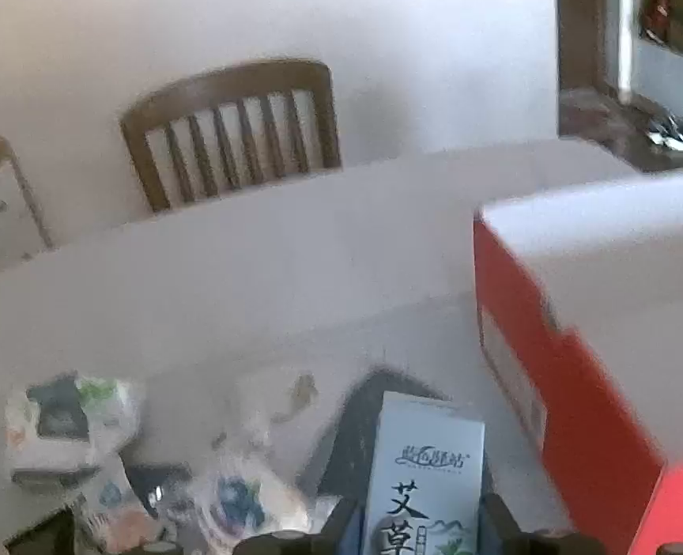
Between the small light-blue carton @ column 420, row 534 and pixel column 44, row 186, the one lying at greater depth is pixel column 44, row 186.
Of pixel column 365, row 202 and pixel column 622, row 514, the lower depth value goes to pixel column 622, row 514.
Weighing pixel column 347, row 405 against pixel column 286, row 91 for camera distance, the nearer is pixel column 347, row 405.
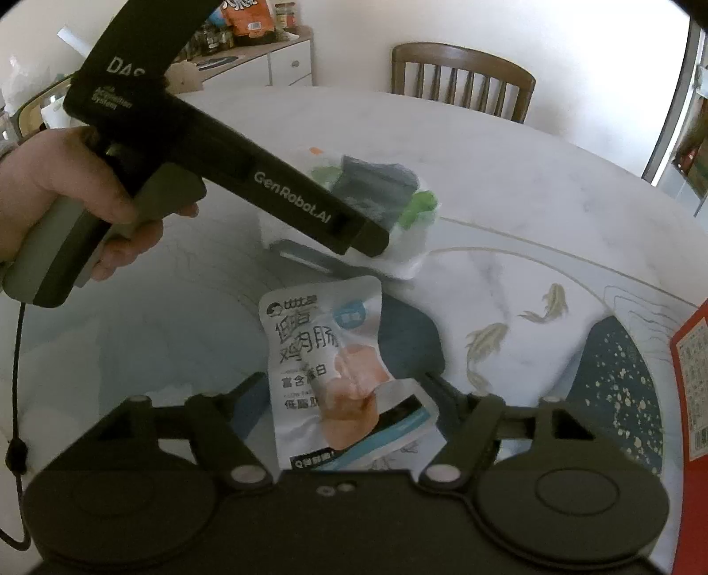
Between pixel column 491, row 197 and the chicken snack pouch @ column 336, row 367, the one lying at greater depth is pixel column 491, row 197.
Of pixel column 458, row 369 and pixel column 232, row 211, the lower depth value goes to pixel column 458, row 369.
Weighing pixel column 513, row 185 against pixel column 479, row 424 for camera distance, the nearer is pixel column 479, row 424.
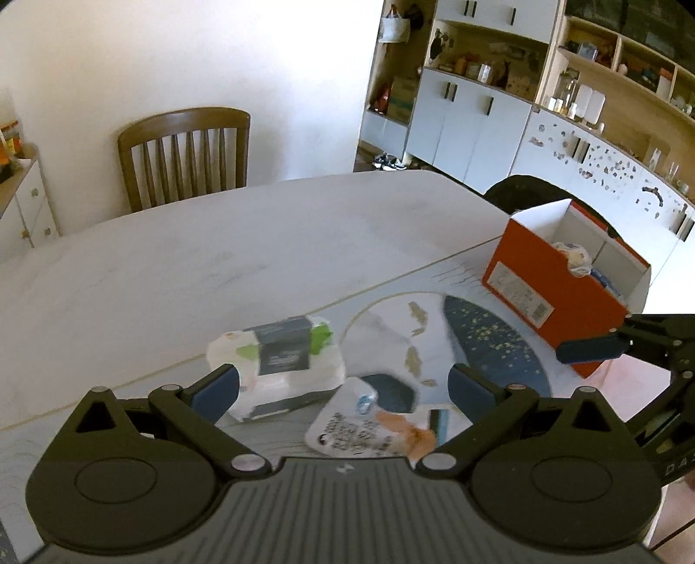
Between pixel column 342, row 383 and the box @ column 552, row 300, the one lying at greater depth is the box @ column 552, row 300.
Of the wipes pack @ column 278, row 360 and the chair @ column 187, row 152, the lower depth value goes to the wipes pack.
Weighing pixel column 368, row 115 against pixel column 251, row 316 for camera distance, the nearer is pixel column 251, row 316.
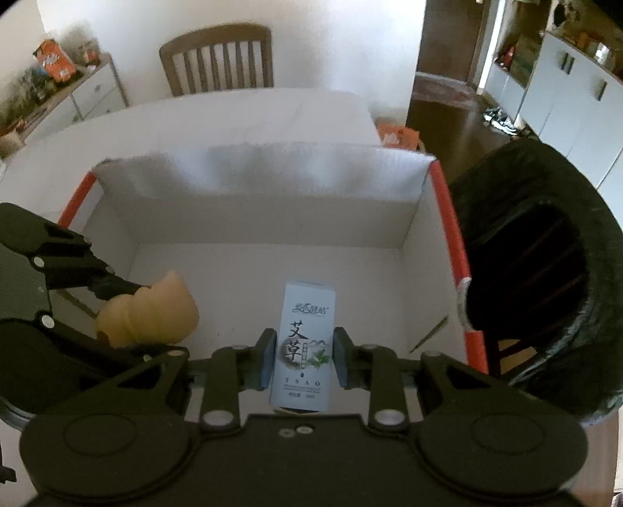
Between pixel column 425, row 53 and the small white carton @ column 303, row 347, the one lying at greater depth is pixel column 425, row 53.
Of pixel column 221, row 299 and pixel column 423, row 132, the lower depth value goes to pixel column 221, row 299.
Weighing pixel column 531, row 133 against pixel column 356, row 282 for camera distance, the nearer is pixel column 356, row 282.
